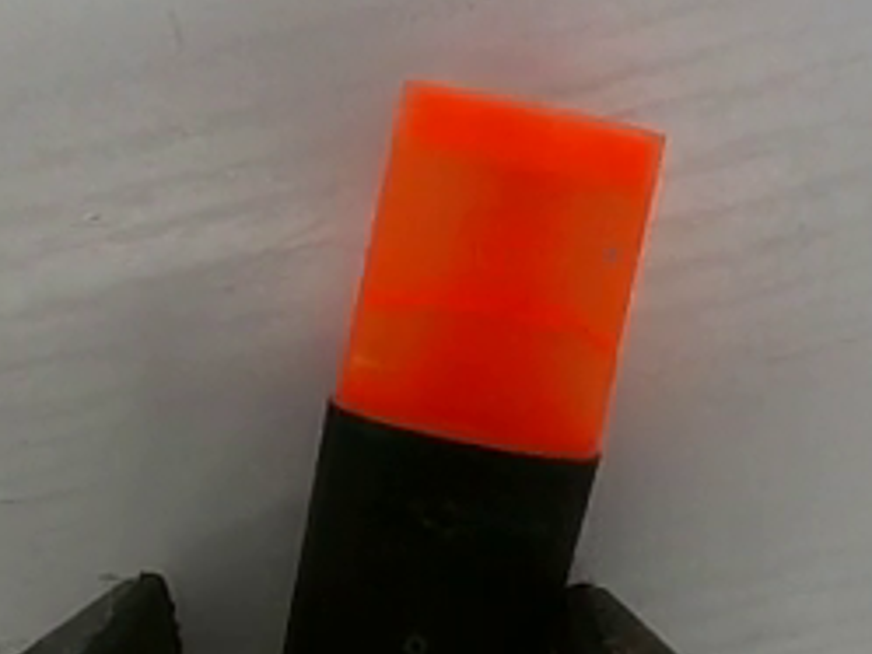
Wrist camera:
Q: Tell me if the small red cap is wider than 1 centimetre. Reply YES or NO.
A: YES.
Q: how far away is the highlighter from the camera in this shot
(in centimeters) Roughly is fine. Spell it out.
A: Thirteen centimetres.
